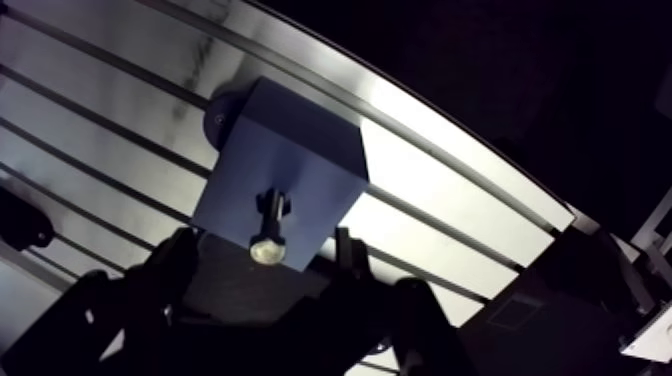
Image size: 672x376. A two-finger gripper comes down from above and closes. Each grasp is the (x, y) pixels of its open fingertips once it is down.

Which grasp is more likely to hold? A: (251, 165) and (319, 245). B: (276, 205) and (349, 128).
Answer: A

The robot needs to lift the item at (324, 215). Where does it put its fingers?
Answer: [[188, 192], [329, 259]]

